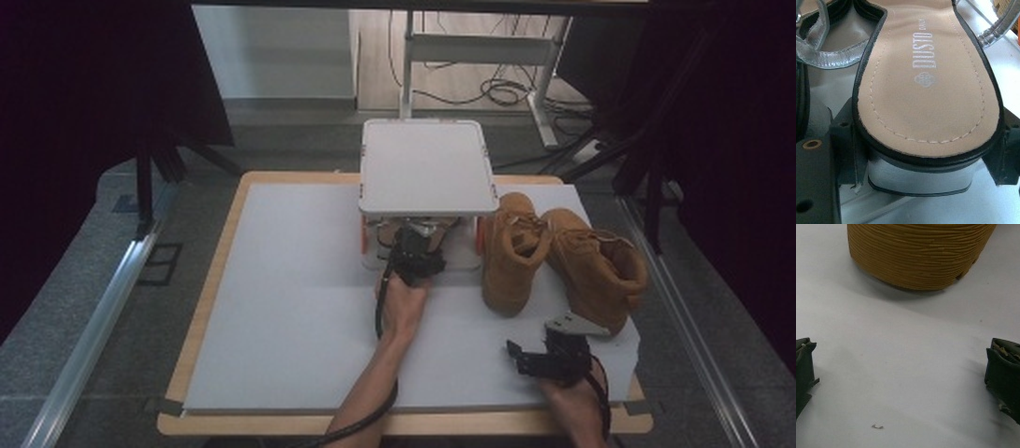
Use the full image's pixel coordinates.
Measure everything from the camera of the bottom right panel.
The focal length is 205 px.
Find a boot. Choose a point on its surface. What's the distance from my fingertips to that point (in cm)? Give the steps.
Where the fingertips would meet: at (897, 348), depth: about 11.2 cm
Boot: at (920, 252), depth: about 10.4 cm
Forward = object depth - fingertip depth = 10.4 - 11.2 = -0.8 cm
Right of the fingertips: about 1.1 cm
Down from the fingertips: about -4.9 cm
Distance = sqrt(forward^2 + right^2 + down^2) = sqrt((-0.8)^2 + 1.1^2 + (-4.9)^2) = 5.1 cm
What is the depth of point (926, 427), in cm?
9.0
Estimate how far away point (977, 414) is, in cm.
9.3
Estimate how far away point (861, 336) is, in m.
0.12
